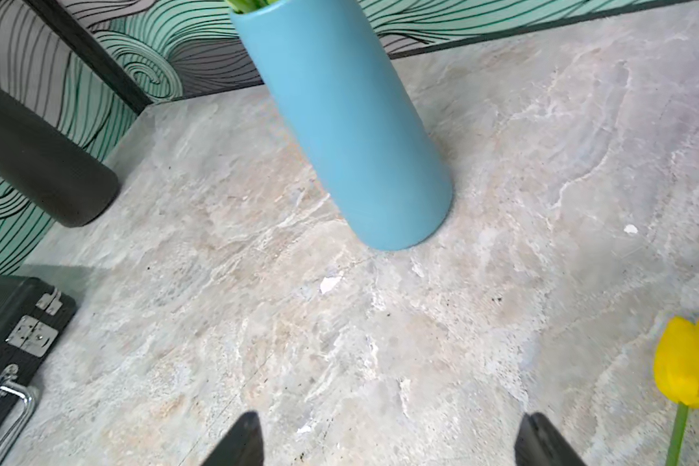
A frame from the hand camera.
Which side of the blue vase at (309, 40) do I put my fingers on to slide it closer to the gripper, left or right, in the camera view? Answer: Left
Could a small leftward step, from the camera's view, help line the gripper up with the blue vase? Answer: Yes
